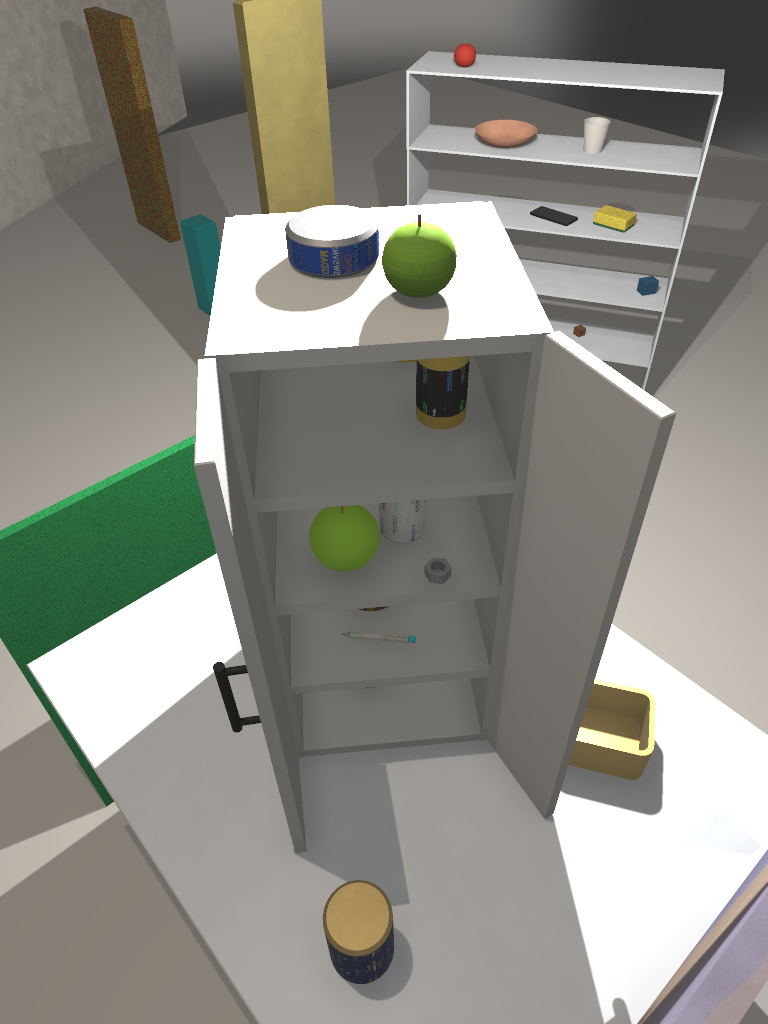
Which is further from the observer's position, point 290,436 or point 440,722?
point 440,722

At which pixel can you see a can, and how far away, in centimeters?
[332, 241], 65.3 centimeters

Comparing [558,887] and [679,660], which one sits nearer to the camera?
[558,887]

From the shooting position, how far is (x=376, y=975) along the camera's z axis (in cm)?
82.6

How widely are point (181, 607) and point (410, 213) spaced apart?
2.439ft

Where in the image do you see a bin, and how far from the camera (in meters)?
(618, 726), 1.055 meters

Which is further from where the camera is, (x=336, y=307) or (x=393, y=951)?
(x=393, y=951)

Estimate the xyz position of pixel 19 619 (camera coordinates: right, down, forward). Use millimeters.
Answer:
(-612, 180, 1260)

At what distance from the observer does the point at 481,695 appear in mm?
1009

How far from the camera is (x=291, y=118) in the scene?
1.720 meters

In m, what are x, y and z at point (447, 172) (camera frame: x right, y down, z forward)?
(0.372, -1.989, 4.398)

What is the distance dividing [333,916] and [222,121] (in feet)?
17.967

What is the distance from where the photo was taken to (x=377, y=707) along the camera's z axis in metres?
1.071

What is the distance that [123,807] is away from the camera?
0.991 m

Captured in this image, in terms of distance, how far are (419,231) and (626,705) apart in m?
0.732

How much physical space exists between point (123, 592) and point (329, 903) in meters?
0.775

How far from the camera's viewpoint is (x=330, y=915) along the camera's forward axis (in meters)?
0.788

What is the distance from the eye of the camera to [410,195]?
242.4 cm

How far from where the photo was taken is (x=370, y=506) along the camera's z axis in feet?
3.003
